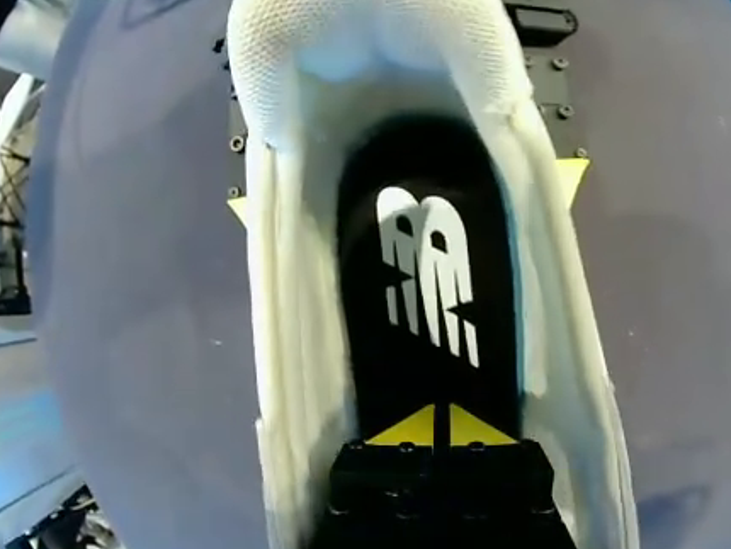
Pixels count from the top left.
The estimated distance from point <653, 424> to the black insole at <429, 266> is 0.150 metres.
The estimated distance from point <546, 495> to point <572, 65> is 0.184 metres.
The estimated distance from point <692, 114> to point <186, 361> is 0.314 metres.
